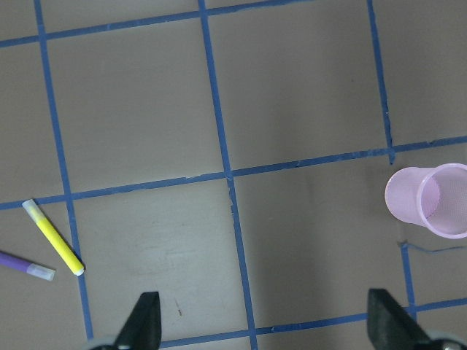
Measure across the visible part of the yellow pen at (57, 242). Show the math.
True size ≈ 13.9 cm
Endpoints: (26, 201), (81, 273)
Size in pixels = sqrt((81 - 26)^2 + (273 - 201)^2) = 91 px
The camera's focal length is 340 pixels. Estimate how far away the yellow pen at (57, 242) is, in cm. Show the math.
Distance = focal length * true size / size in pixels = 340 * 13.9 / 91 = 51.9 cm
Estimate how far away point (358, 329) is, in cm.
49.8
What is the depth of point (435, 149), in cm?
48.8
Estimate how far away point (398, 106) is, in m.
0.49
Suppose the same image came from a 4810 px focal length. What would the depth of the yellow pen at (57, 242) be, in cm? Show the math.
Distance = focal length * true size / size in pixels = 4810 * 13.9 / 91 = 734.7 cm
